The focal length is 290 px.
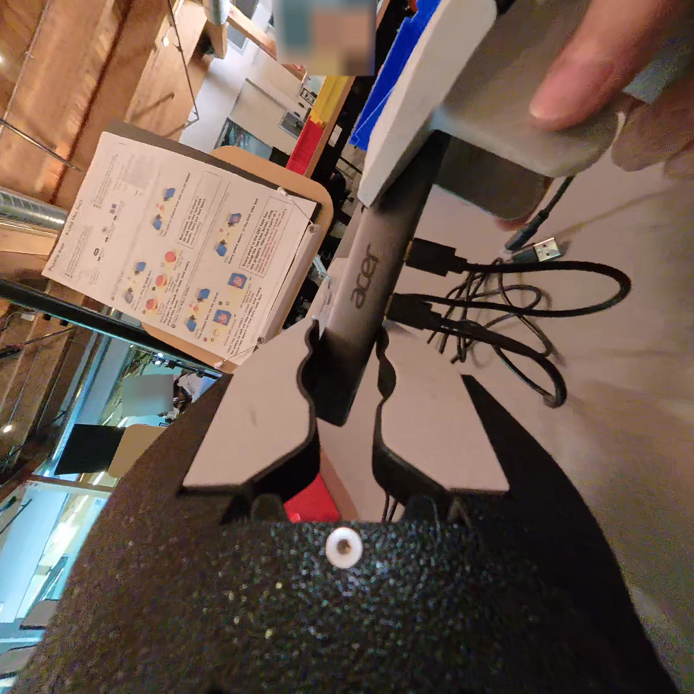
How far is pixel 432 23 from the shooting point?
0.078 m

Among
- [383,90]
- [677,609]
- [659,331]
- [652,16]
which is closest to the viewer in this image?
[652,16]

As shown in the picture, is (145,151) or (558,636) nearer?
(558,636)

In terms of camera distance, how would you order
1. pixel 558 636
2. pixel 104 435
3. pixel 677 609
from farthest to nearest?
pixel 104 435
pixel 677 609
pixel 558 636

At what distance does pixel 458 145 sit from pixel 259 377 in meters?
0.120

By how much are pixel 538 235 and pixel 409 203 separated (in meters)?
0.160

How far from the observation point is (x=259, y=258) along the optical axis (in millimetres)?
469

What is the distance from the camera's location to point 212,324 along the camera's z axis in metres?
0.475

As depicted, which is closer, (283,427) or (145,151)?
(283,427)

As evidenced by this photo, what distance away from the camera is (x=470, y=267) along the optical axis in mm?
112

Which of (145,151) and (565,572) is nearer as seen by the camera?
(565,572)

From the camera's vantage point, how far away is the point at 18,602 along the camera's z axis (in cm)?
441.5

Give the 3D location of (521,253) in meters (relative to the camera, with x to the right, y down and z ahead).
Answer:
(0.128, -0.070, 0.218)

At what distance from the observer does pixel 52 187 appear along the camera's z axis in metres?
3.971

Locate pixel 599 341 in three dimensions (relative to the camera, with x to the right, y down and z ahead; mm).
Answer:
(132, -3, 154)

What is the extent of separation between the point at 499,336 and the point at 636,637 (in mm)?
97

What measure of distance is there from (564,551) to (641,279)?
0.161 meters

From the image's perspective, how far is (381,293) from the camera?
111mm

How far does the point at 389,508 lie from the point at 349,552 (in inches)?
8.26

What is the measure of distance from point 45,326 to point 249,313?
6643mm

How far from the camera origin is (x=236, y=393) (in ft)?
0.280

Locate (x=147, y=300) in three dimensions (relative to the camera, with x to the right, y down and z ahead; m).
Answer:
(-0.335, -0.079, 0.491)

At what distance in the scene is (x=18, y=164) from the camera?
10.065 feet
